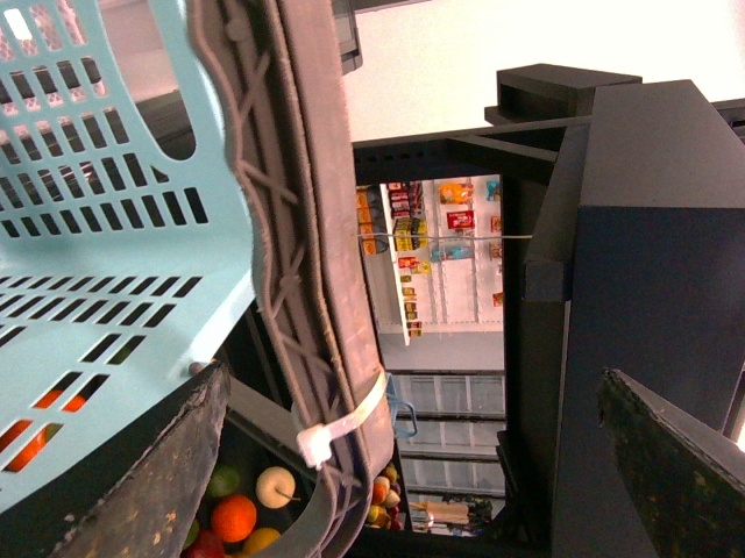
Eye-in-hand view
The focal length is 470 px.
<question>Current distance from fingertips to the light blue basket at pixel (106, 231), in m?</question>
<answer>0.292</answer>
